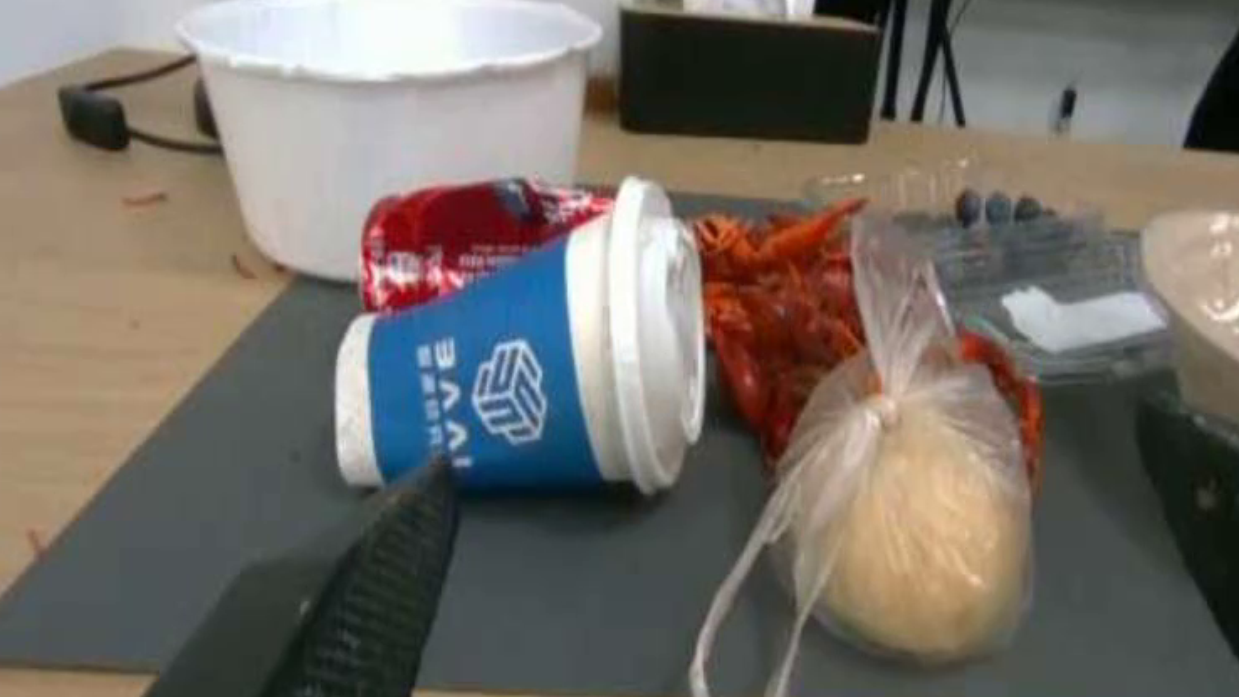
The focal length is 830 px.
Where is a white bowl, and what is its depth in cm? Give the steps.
Location: (356, 98)
Edge pixels: (220, 136), (578, 136)
Size in the image = 578 - 220 = 358 px
Physical size ≈ 18.1 cm
Distance from the camera = focal length * physical size / size in the image = 830 * 18.1 / 358 = 42.0 cm
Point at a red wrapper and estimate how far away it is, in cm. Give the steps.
Location: (435, 241)
Edge pixels: (362, 264), (587, 189)
Size in the image = sqrt((587 - 362)^2 + (264 - 189)^2) = 237 px
Physical size ≈ 9.9 cm
Distance from the camera = focal length * physical size / size in the image = 830 * 9.9 / 237 = 34.7 cm
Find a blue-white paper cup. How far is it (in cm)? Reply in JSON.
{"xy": [553, 378], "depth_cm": 27.8}
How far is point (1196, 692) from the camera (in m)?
0.266
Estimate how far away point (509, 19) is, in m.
0.560
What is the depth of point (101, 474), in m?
0.305
